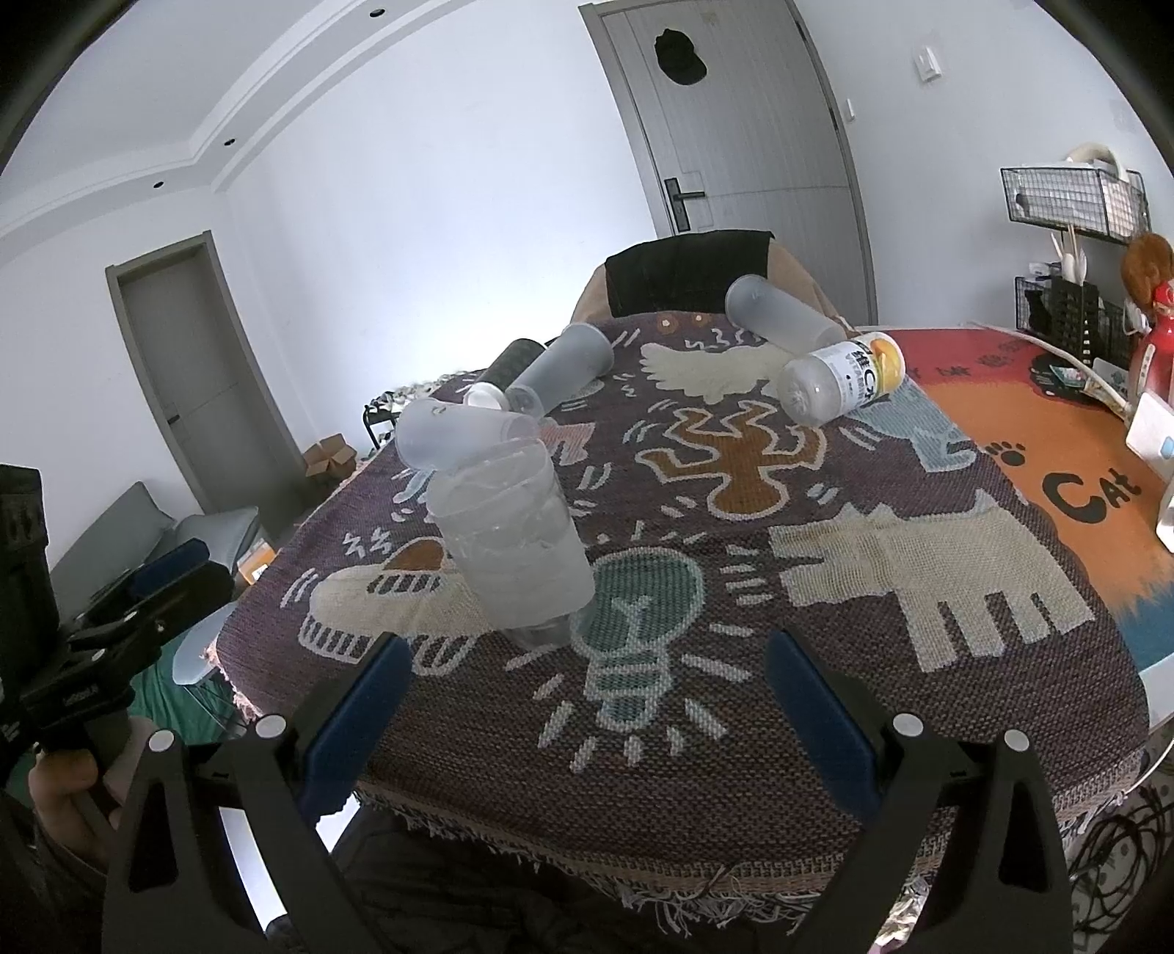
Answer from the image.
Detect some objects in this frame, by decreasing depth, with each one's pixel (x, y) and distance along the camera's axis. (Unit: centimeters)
cardboard box: [331, 460]; 249.1 cm
cardboard box: [250, 567]; 113.7 cm
clear plastic cup: [582, 353]; 57.9 cm
clear plastic cup: [753, 304]; 54.1 cm
clear plastic cup: [431, 434]; 45.7 cm
clear plastic cup: [503, 517]; 19.7 cm
patterned woven tablecloth: [652, 754]; 17.7 cm

